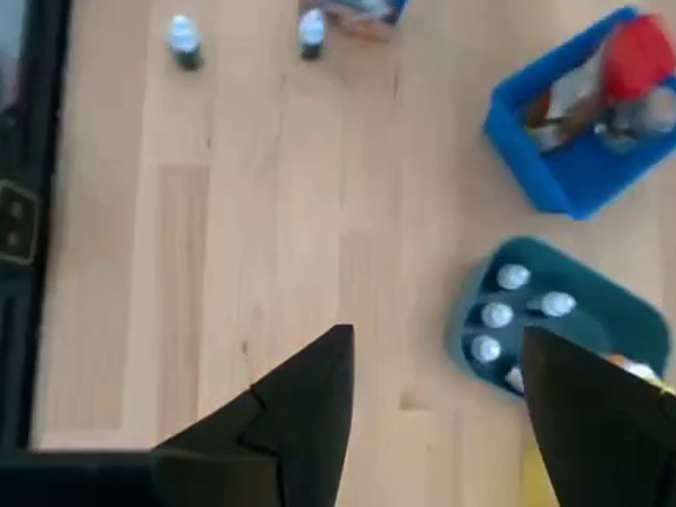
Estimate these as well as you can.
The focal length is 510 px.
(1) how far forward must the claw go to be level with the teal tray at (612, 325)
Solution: 26.7 centimetres ahead.
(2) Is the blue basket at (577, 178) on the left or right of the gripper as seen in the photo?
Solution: It's right for the blue basket at (577, 178).
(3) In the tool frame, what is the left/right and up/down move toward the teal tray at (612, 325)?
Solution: The gripper should go 16.2 centimetres to the right and 13.3 centimetres down.
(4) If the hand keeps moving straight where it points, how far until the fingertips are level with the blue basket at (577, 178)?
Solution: 33.4 centimetres more.
